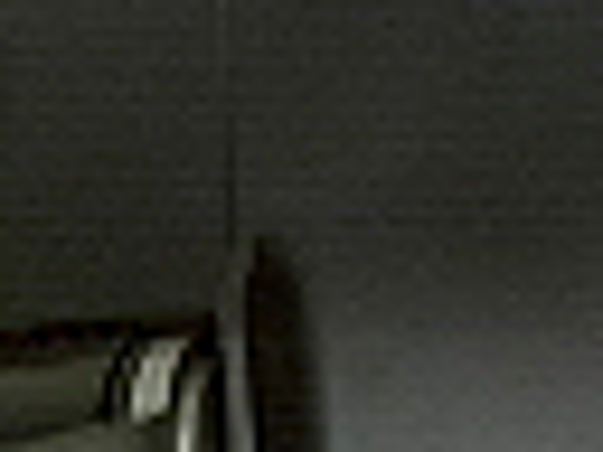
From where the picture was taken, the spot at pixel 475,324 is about 39.7 cm away.
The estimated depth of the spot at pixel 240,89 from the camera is 42.7 cm.
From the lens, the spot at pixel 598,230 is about 40.0 cm away.
